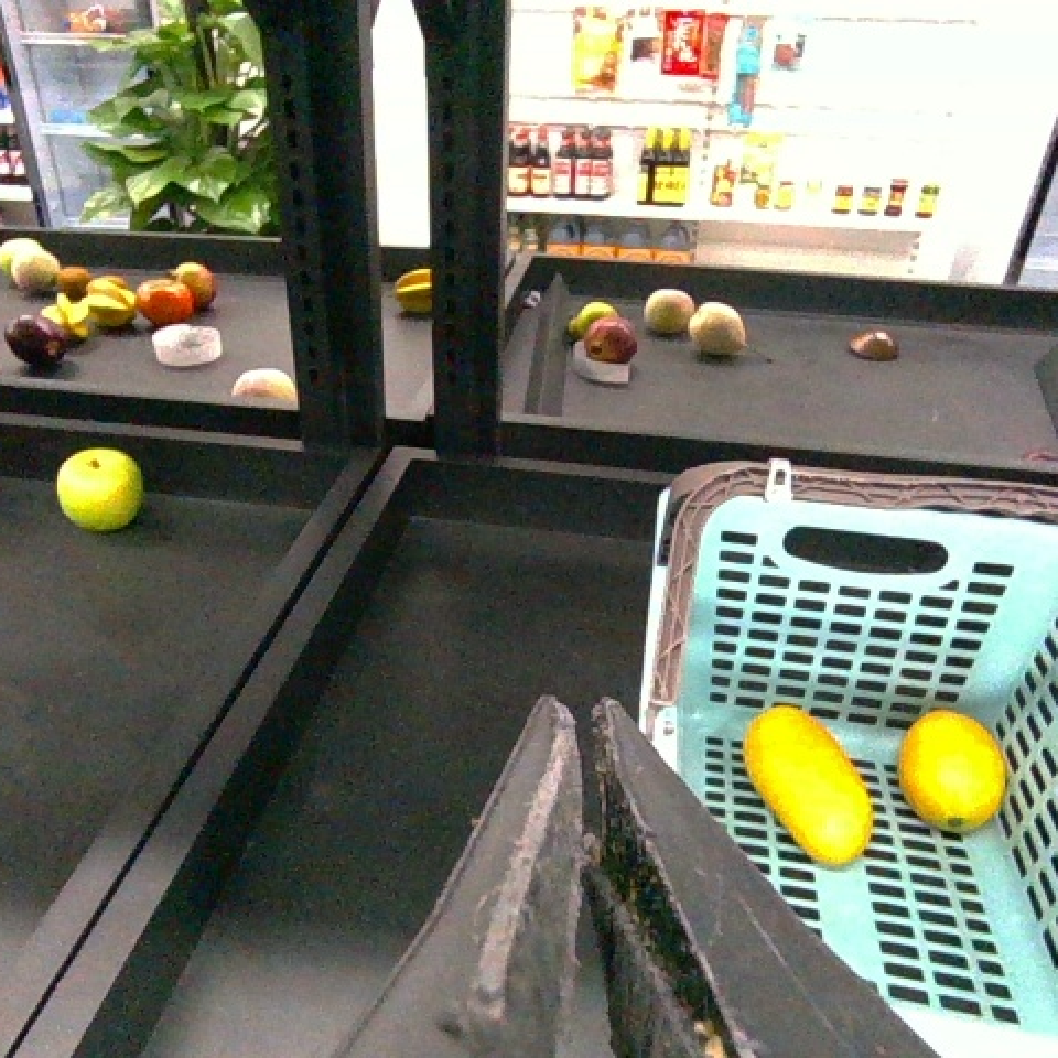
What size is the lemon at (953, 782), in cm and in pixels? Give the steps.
Actual size ~ 7.8 cm
Endpoints: (953, 713), (953, 832)
Size in the image = 832 - 713 = 119 px
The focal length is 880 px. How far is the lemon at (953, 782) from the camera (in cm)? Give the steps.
Distance from the camera = focal length * actual size / size in the image = 880 * 7.8 / 119 = 57.7 cm
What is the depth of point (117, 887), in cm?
47.8
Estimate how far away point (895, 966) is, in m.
0.50
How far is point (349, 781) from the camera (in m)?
0.62
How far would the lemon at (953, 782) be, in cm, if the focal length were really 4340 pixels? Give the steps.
Distance from the camera = focal length * actual size / size in the image = 4340 * 7.8 / 119 = 284.5 cm
